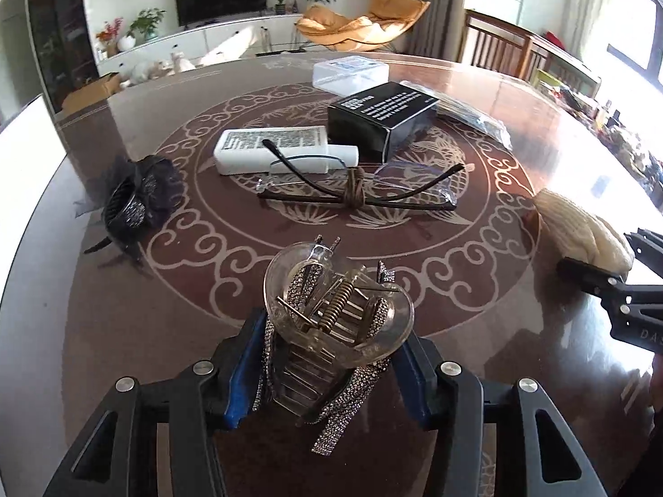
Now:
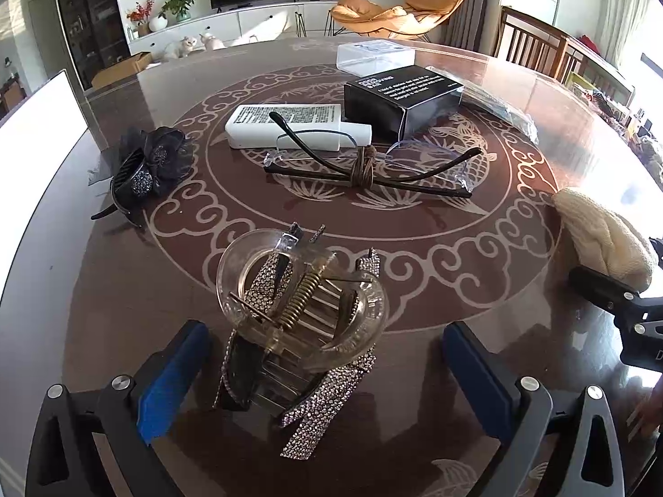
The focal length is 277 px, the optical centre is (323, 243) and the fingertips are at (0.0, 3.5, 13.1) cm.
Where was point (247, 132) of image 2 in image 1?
[236, 159]
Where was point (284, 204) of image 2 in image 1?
[274, 228]
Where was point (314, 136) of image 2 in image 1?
[306, 161]
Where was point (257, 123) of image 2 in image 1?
[246, 149]
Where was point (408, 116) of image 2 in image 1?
[392, 136]
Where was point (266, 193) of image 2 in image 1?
[261, 219]
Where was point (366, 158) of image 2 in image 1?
[356, 180]
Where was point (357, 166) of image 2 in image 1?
[349, 188]
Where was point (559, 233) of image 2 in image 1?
[538, 234]
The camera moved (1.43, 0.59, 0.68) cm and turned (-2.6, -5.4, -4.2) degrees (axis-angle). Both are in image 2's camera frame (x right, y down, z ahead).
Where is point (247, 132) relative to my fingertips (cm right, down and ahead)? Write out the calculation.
Match in image 1: (236, 159)
Lens distortion: small
With the camera's turn undone = (236, 159) rotated by (2.6, 5.4, 4.2) degrees = (270, 142)
Shift in x = 270 - 247 = 23 px
Pixels from centre = 270 - 323 = -53 px
Depth = (focal length * move right - pixels from centre * move ahead) / shift = (277 * 1.43 - (-53) * 0.68) / 23 = (396.11 - (-36.04)) / 23 = 432.15 / 23 = 18.8 cm
Right of the camera: about -5.7 cm
Down from the camera: about -8.2 cm
From the fingertips = (right, down, depth) - fingertips = (-5.7, -8.2, 18.8) - (0.0, 3.5, 13.1) = (-5.7, -11.7, 5.7) cm
Between the fingers? no
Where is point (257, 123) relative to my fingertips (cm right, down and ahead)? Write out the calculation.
Match in image 1: (246, 149)
Lens distortion: small
With the camera's turn undone = (246, 149) rotated by (2.6, 5.4, 4.2) degrees = (280, 132)
Shift in x = 280 - 257 = 23 px
Pixels from centre = 280 - 323 = -43 px
Depth = (focal length * move right - pixels from centre * move ahead) / shift = (277 * 1.43 - (-43) * 0.68) / 23 = (396.11 - (-29.24)) / 23 = 425.35 / 23 = 18.5 cm
Right of the camera: about -4.8 cm
Down from the camera: about -8.8 cm
From the fingertips = (right, down, depth) - fingertips = (-4.8, -8.8, 18.5) - (0.0, 3.5, 13.1) = (-4.8, -12.3, 5.4) cm
Between the fingers? no
